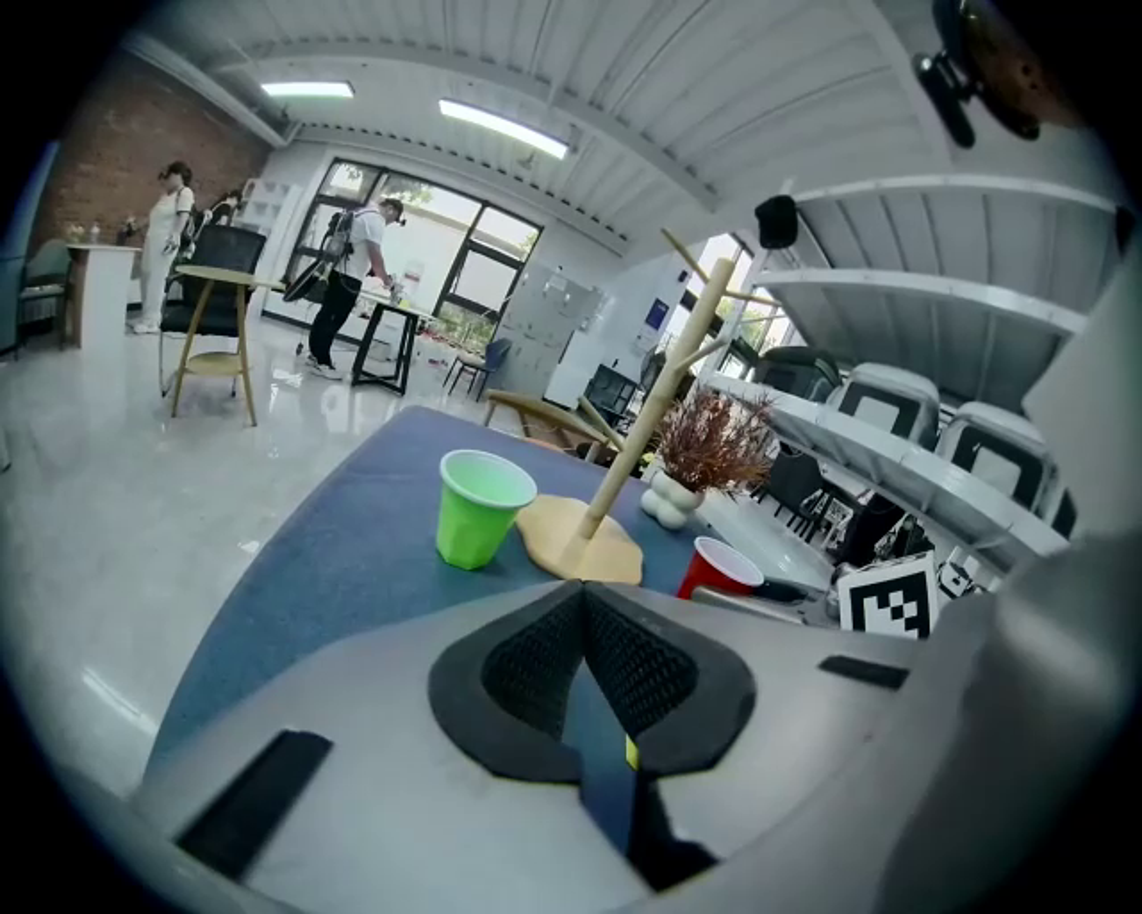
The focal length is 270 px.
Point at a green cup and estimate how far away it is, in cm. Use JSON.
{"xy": [482, 509], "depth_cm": 17.0}
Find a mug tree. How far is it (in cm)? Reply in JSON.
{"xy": [661, 402], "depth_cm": 25.2}
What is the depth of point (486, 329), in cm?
353.1
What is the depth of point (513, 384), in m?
3.380
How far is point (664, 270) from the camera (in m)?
3.622
